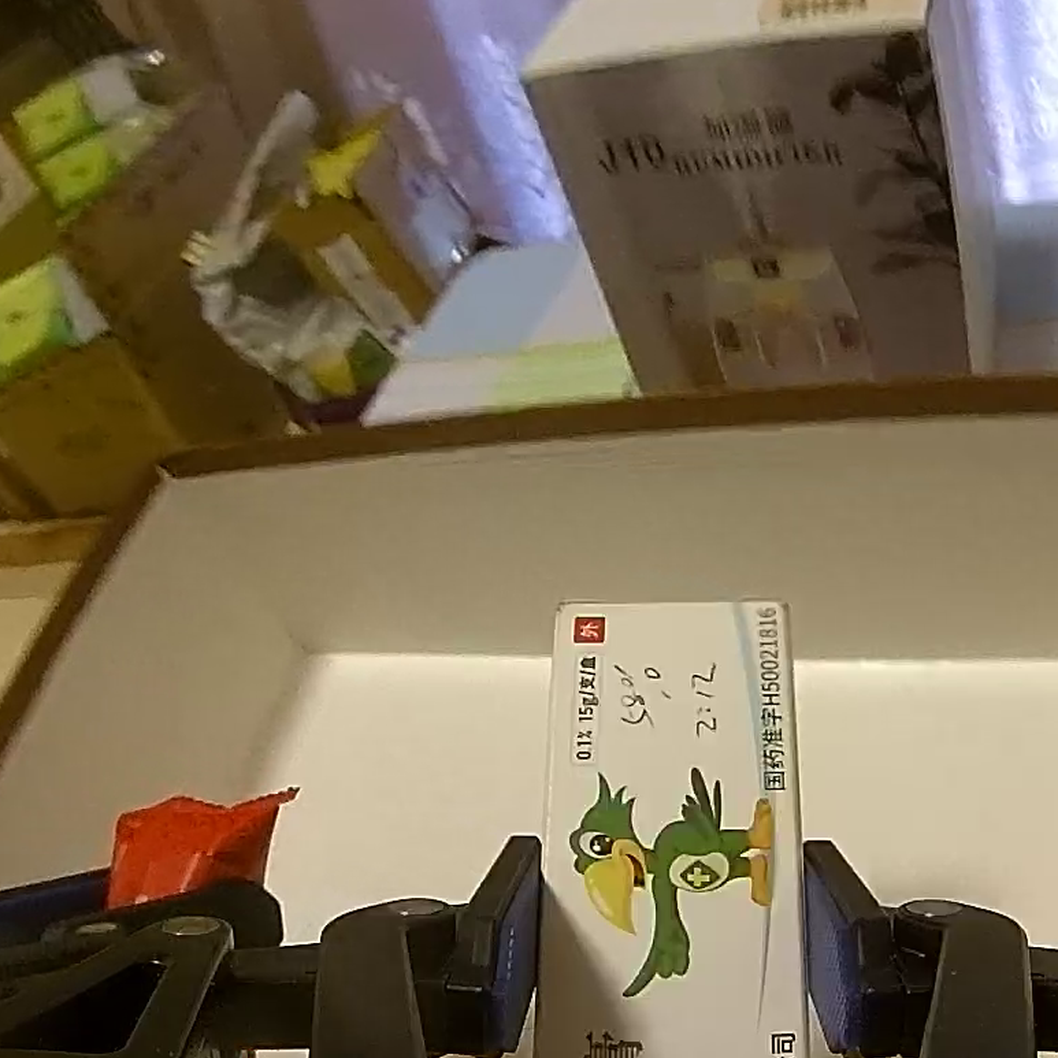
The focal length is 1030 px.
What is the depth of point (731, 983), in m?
0.121
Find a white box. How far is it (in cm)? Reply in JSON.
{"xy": [668, 960], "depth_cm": 12.4}
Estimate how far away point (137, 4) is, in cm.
134.2
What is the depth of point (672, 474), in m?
0.281
